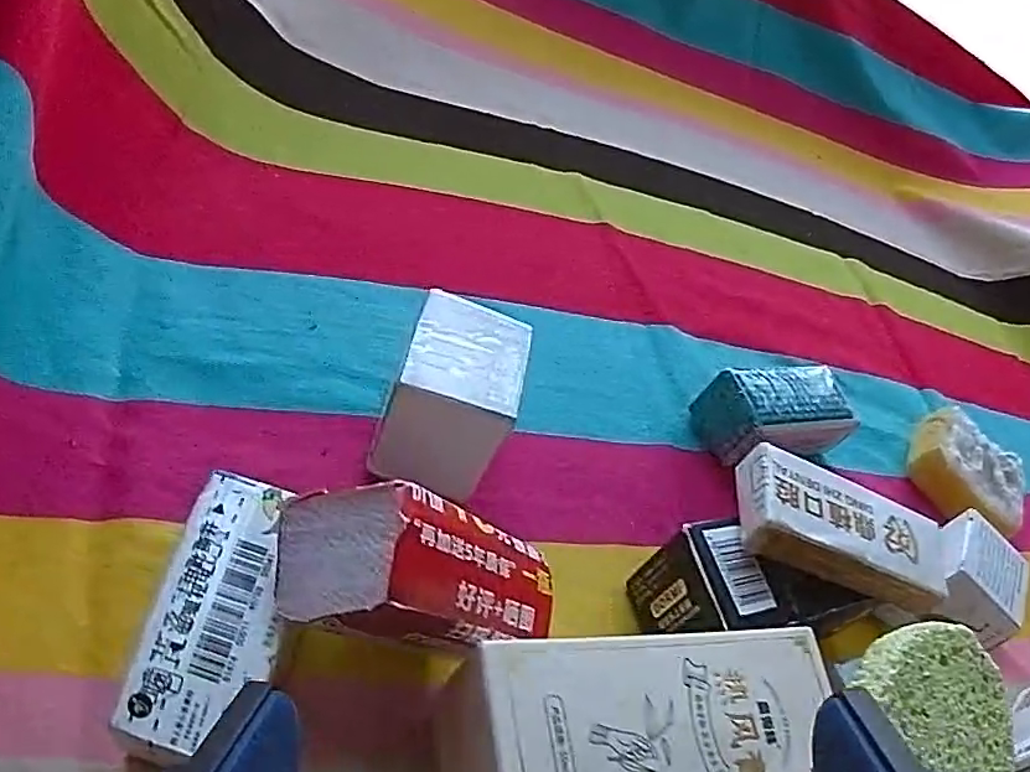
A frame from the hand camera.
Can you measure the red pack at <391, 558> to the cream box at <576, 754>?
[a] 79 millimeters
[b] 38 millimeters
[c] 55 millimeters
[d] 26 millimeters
c

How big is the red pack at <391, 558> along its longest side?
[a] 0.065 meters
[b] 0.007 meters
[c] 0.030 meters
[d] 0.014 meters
a

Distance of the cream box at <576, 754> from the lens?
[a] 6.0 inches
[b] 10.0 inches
a

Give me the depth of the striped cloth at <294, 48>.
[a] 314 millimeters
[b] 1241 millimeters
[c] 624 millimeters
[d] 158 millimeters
a

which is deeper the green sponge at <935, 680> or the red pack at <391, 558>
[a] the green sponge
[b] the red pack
a

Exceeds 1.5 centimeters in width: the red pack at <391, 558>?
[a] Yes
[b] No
a

